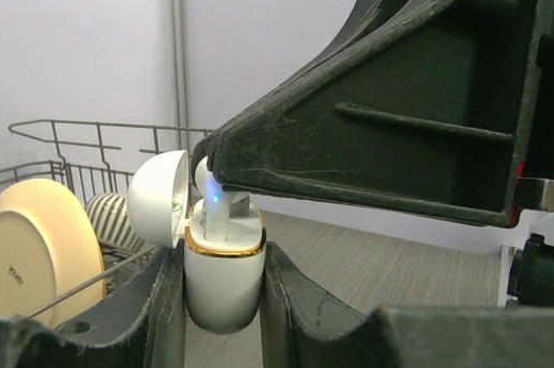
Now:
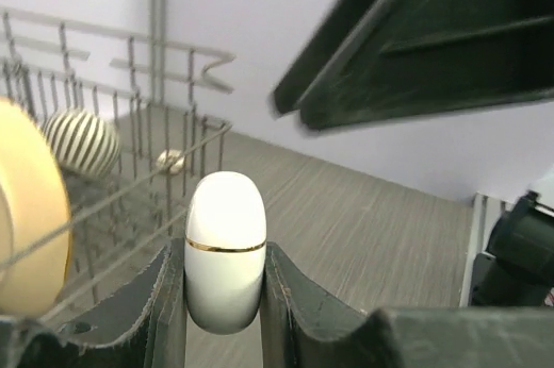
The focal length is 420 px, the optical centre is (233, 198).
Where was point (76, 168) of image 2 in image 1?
[111, 243]
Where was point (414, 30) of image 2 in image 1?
moved
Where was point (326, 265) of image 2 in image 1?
hidden
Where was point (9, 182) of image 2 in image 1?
[53, 243]
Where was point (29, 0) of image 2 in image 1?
[72, 109]
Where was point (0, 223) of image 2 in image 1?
[45, 280]
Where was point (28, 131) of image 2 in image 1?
[69, 200]
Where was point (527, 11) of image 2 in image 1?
moved
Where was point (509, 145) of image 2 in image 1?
hidden
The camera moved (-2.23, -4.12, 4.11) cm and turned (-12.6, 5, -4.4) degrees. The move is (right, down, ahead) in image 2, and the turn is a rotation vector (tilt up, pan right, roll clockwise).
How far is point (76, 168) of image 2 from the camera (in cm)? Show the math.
Same point in image 1: (111, 243)
Lens distortion: small
Corrected for the turn = (111, 243) rotated by (12.6, -5, 4.4) degrees = (70, 139)
Shift in y = 139 − 168 = -29 px
Pixels from centre = 139 − 198 = -59 px
Depth = (focal length × move down − pixels from centre × move ahead) ÷ shift = (420 × (-4.12) − (-59) × 4.11) ÷ (-29) = (-1730.4 − (-242.49)) ÷ (-29) = -1487.91 ÷ (-29) = 51.3 cm
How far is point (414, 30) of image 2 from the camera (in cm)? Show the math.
Same point in image 1: it moved, so can't triangulate
Estimated depth ≈ 13.3 cm
